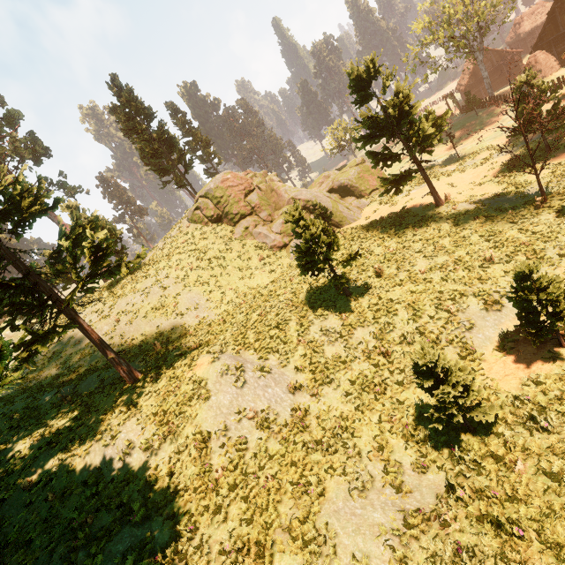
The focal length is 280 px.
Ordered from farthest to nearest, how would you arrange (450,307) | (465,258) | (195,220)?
1. (195,220)
2. (465,258)
3. (450,307)

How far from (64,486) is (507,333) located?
1885 centimetres

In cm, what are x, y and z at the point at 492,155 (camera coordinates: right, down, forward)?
(2029, -1226, 2734)

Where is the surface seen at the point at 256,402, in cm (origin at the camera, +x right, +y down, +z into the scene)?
(-111, 511, 1207)

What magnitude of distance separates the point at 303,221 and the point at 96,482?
46.0ft

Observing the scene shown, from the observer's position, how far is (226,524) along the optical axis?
326 inches

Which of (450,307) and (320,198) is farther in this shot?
(320,198)

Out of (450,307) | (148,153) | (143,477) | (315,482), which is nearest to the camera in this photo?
(315,482)

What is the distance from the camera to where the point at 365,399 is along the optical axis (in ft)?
36.9

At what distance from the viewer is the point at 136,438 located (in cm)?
1213

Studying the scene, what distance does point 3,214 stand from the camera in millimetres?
13734

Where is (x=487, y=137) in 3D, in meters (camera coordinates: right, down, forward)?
(23.57, -16.67, 32.44)

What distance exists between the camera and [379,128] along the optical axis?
20.1 m

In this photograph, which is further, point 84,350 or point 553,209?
point 84,350

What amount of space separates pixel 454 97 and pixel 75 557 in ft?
203

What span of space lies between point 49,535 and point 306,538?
9090mm

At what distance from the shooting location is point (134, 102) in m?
31.9

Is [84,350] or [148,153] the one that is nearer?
[84,350]

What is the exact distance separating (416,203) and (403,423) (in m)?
21.0

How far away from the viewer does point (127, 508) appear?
966 cm

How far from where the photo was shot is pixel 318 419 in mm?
11039

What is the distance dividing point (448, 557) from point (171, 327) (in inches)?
816

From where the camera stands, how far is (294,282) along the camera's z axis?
65.9 feet
